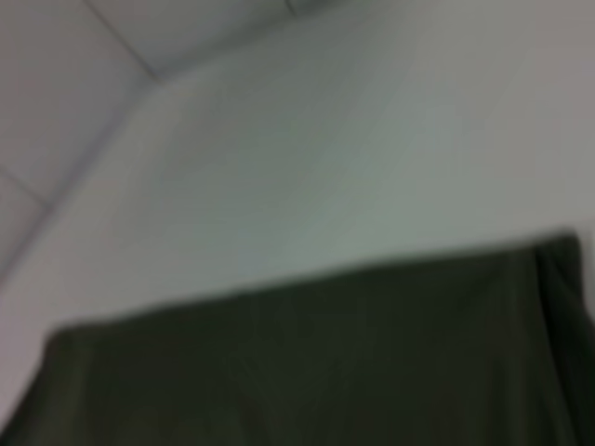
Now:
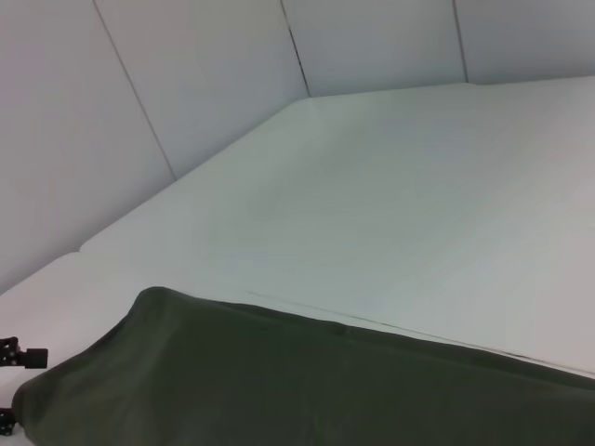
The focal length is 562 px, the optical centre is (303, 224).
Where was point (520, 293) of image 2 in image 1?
[395, 215]
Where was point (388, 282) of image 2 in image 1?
[284, 251]
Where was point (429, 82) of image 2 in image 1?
[267, 38]
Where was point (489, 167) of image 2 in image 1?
[341, 104]
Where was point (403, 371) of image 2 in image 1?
[318, 331]
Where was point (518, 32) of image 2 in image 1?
out of view
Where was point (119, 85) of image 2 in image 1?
out of view
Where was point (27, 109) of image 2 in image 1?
out of view
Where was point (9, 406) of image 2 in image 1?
out of view
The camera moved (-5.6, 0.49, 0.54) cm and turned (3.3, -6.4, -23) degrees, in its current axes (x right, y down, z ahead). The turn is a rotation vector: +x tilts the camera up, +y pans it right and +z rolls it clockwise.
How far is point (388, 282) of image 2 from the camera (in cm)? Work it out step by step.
In image 1: (284, 251)
Lens distortion: small
Corrected for the turn = (284, 251) rotated by (-3.3, 6.4, 23) degrees = (330, 286)
Disparity in x = 330 − 388 = -58 px
Pixels from centre = 330 − 303 = 27 px
Depth = (focal length × move right − pixels from centre × move ahead) / disparity = (562 × (-5.6) − 27 × 0.54) / (-58) = (-3147.2 − 14.58) / (-58) = -3161.78 / (-58) = 54.5 cm
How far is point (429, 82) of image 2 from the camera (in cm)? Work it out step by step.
In image 1: (267, 38)
Lens distortion: small
Corrected for the turn = (267, 38) rotated by (-3.3, 6.4, 23) degrees = (397, 85)
Disparity in x = 397 − 429 = -32 px
Pixels from centre = 397 − 303 = 94 px
Depth = (focal length × move right − pixels from centre × move ahead) / disparity = (562 × (-5.6) − 94 × 0.54) / (-32) = (-3147.2 − 50.76) / (-32) = -3197.96 / (-32) = 99.9 cm
